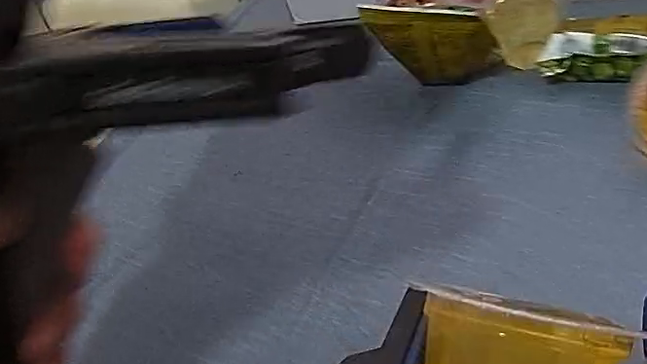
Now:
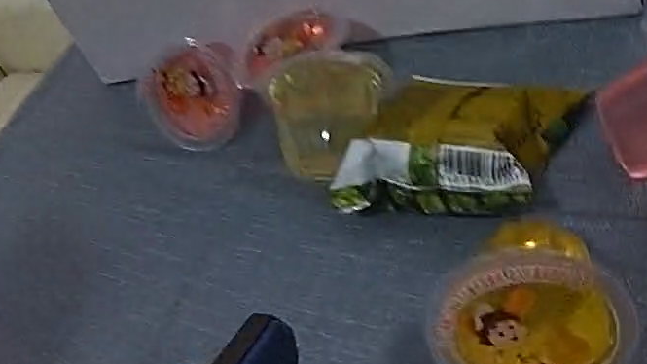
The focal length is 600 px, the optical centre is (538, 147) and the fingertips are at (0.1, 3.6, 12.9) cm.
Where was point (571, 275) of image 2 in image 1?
out of view
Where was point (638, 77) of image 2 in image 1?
out of view
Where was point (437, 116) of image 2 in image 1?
[603, 24]
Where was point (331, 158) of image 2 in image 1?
[535, 47]
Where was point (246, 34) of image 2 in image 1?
out of view
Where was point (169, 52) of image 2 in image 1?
out of view
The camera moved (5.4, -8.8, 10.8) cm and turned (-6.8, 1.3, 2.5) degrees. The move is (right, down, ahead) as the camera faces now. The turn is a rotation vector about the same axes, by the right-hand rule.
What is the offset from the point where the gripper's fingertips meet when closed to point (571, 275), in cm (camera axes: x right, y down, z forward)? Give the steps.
Same point in image 1: out of view, so can't triangulate
Estimated depth ≈ 12.1 cm
Right of the camera = (x - centre x) × depth / focal length = (571 - 538) × 12.1 / 600 = 0.7 cm
Down from the camera = (y - centre y) × depth / focal length = (275 - 147) × 12.1 / 600 = 2.6 cm
Offset = (right, down, depth) - fingertips = (0.7, 2.6, 12.1) - (0.1, 3.6, 12.9) = (0.6, -1.0, -0.8) cm
Between the fingers? maybe
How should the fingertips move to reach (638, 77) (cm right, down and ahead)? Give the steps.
Same point in image 1: out of view, so can't triangulate
Estimated depth ≈ 16.9 cm
Right of the camera = (x - centre x) × depth / focal length = (638 - 538) × 16.9 / 600 = 2.8 cm
Down from the camera = (y - centre y) × depth / focal length = (77 - 147) × 16.9 / 600 = -2.0 cm
Offset = (right, down, depth) - fingertips = (2.8, -2.0, 16.9) - (0.1, 3.6, 12.9) = (2.7, -5.6, 4.0) cm
Between the fingers? no
